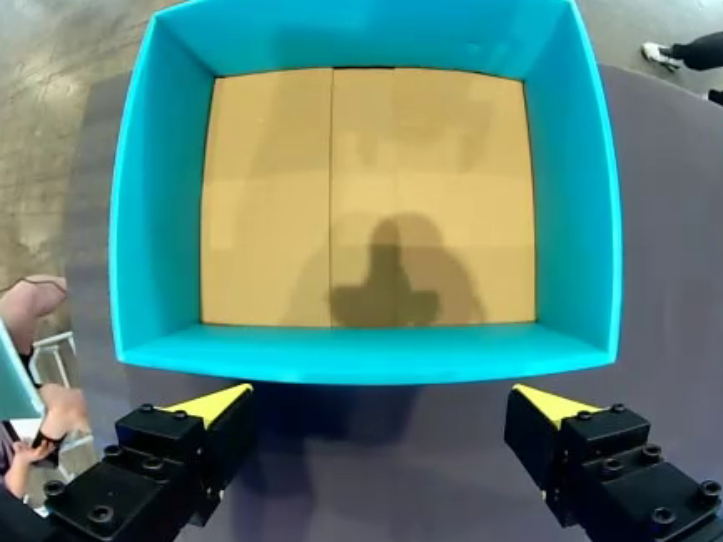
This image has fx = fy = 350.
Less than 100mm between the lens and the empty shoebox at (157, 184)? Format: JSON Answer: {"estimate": false}
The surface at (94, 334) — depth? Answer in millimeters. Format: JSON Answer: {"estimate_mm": 376}
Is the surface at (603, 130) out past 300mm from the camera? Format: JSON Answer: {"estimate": false}
